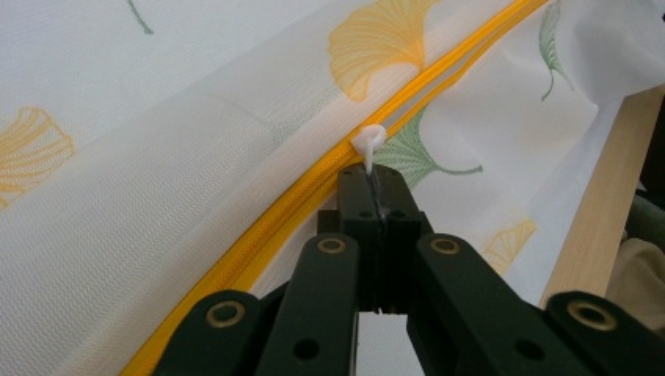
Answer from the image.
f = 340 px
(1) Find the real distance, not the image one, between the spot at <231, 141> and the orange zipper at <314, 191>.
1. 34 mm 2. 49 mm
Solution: 1. 34 mm
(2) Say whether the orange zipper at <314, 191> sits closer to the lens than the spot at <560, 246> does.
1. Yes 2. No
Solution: 1. Yes
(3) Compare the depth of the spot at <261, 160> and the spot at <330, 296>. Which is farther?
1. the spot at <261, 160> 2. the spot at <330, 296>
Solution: 1. the spot at <261, 160>
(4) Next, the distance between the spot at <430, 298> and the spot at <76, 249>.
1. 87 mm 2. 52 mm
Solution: 1. 87 mm
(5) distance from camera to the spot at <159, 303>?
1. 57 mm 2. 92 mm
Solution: 2. 92 mm
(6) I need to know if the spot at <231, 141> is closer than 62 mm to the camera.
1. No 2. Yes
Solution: 1. No
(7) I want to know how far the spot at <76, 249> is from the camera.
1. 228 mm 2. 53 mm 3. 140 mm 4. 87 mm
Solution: 4. 87 mm
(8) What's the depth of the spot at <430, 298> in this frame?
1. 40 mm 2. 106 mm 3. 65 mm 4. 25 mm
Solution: 3. 65 mm
